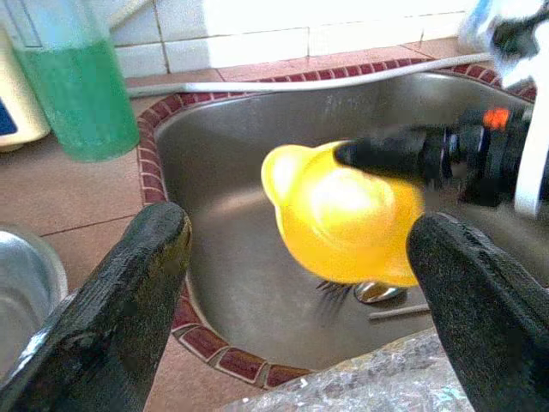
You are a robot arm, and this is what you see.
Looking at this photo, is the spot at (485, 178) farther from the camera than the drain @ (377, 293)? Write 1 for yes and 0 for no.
0
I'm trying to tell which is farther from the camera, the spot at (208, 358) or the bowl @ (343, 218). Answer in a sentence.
That's the bowl @ (343, 218).
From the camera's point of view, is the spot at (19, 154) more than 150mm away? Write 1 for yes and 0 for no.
1
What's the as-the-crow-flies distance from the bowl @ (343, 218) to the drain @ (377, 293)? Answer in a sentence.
The distance is about 155mm.
